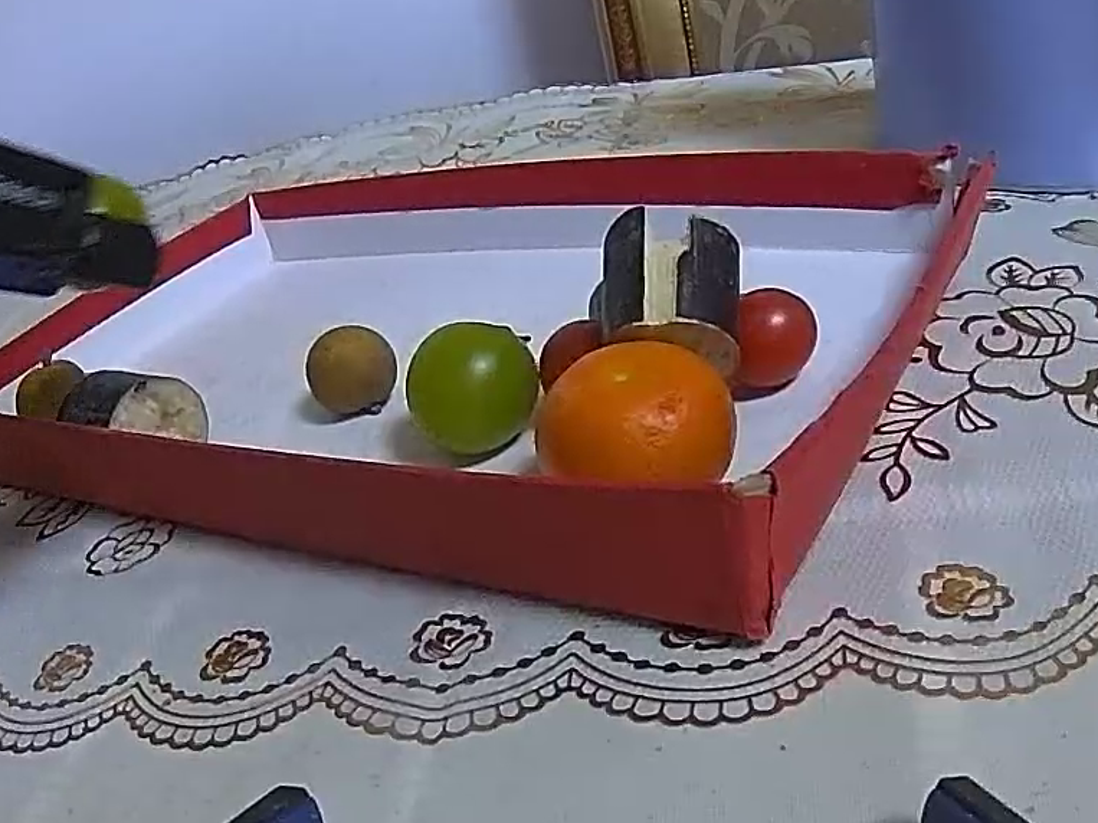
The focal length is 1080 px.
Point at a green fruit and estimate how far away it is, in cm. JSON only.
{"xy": [351, 367], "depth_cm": 30.2}
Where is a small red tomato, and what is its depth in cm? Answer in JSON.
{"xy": [776, 335], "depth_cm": 27.0}
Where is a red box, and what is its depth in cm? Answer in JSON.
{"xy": [376, 251], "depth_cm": 42.9}
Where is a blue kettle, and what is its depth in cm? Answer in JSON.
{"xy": [1048, 5], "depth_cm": 34.0}
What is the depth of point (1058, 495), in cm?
22.4
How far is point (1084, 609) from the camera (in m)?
0.193
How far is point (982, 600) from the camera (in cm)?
20.2
